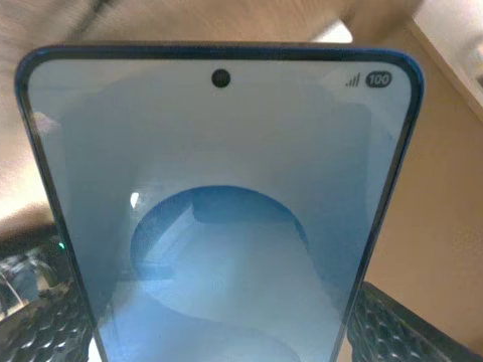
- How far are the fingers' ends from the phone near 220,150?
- 4.9 centimeters.
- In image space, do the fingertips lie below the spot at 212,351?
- No.
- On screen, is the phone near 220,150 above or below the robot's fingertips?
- Above.
